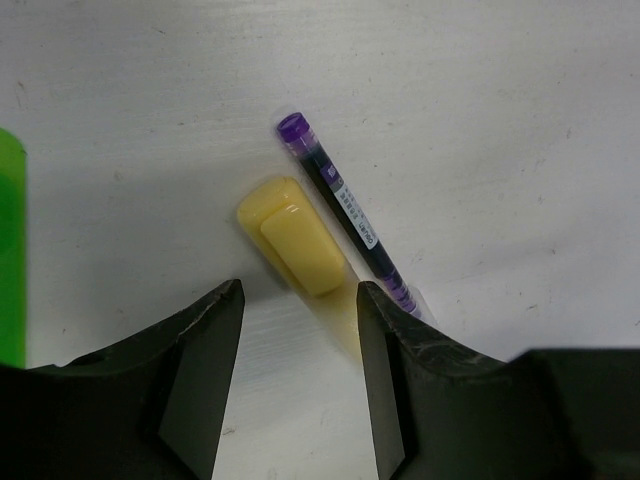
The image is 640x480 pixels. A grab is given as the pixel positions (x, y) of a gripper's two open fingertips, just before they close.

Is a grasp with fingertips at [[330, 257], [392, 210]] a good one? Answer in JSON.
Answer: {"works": true}

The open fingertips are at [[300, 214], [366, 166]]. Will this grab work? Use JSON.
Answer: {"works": false, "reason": "blocked"}

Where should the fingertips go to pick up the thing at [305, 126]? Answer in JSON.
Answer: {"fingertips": [[326, 255], [392, 206]]}

